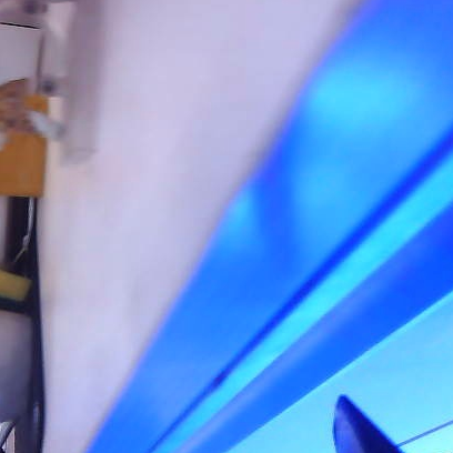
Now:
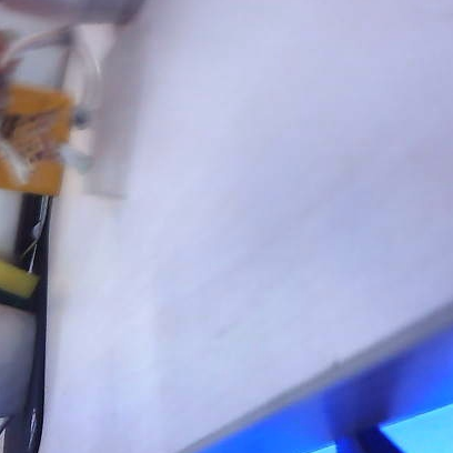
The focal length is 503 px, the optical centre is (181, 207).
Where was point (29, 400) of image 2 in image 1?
[31, 399]
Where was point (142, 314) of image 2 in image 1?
[118, 241]
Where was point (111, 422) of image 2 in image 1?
[100, 357]
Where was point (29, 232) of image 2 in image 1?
[18, 240]
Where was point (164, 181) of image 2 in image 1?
[126, 111]
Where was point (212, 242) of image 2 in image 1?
[164, 132]
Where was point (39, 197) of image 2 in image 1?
[25, 201]
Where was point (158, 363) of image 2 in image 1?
[133, 271]
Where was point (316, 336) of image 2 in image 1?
[242, 144]
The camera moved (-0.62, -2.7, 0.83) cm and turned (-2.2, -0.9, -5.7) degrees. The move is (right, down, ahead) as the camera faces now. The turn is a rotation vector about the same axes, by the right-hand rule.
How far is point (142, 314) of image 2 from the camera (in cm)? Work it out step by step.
Same point in image 1: (118, 241)
Lens distortion: small
Corrected for the turn = (118, 241) rotated by (2.2, 0.9, 5.7) degrees = (124, 216)
Disparity in y = 216 - 314 = -98 px
Pixels from centre = 216 - 207 = 9 px
Depth = (focal length · move down - pixels from centre · move ahead) / disparity = (503 · (-2.7) - 9 · 0.83) / (-98) = (-1358.1 - 7.47) / (-98) = -1365.57 / (-98) = 13.9 cm
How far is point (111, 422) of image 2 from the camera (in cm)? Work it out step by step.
Same point in image 1: (100, 357)
Lens distortion: small
Corrected for the turn = (100, 357) rotated by (2.2, 0.9, 5.7) degrees = (96, 328)
Disparity in y = 328 - 422 = -94 px
Pixels from centre = 328 - 207 = 121 px
Depth = (focal length · move down - pixels from centre · move ahead) / disparity = (503 · (-2.7) - 121 · 0.83) / (-94) = (-1358.1 - 100.43) / (-94) = -1458.53 / (-94) = 15.5 cm
